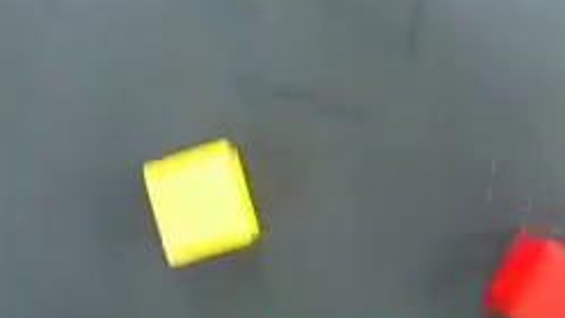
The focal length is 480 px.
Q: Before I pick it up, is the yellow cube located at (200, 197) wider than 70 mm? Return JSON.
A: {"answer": false}
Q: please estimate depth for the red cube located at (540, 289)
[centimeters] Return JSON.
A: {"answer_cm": 16.4}
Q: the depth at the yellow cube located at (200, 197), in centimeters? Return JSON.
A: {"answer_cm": 15.5}
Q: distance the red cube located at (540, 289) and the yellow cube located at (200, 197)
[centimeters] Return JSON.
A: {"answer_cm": 12.5}
